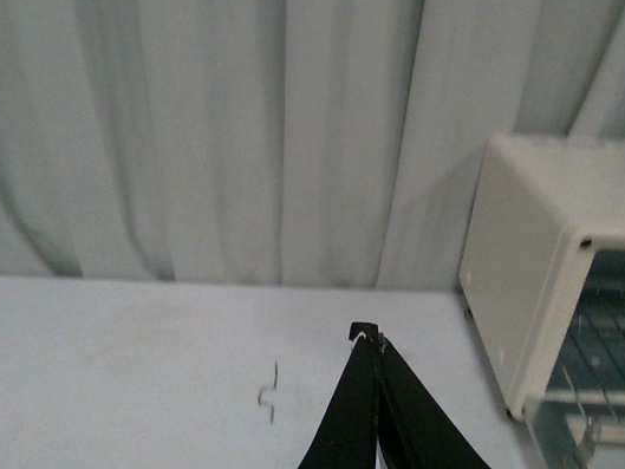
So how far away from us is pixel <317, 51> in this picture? Estimated at 0.422 m.
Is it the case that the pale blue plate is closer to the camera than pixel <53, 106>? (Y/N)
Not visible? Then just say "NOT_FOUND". NOT_FOUND
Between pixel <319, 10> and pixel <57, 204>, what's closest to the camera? Pixel <319, 10>.
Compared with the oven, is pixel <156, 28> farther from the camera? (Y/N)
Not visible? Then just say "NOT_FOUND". Y
